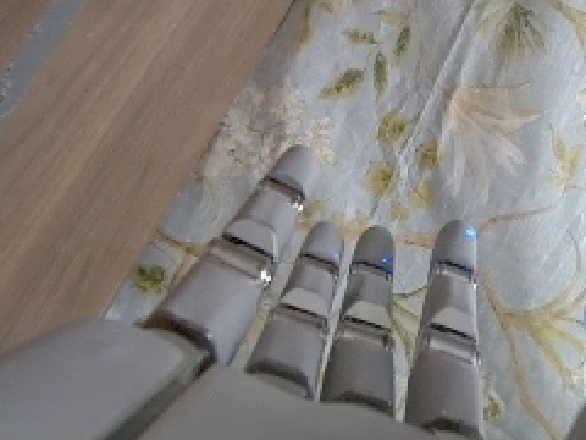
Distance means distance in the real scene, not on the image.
Between point x=164, y=94 and point x=120, y=387, how far is it?
0.373 m
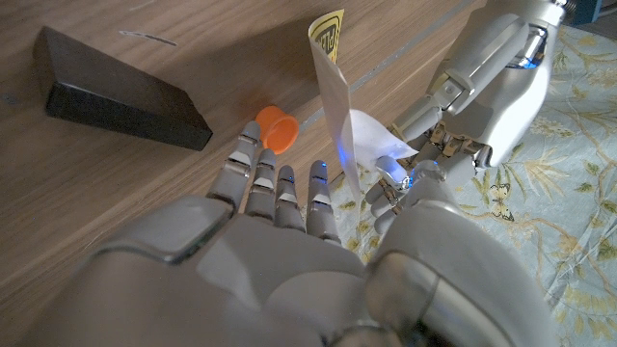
Between point x=142, y=13 and point x=517, y=255, how far is it?
0.696 m
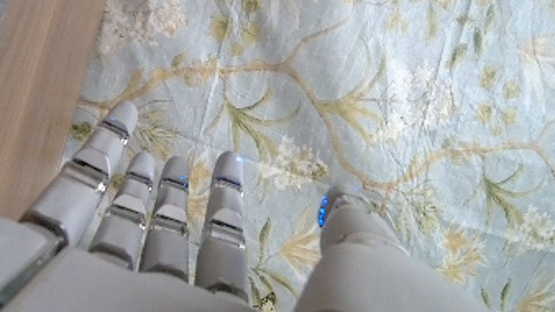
Between point x=404, y=186 and point x=311, y=51, how far is it?
0.237 m
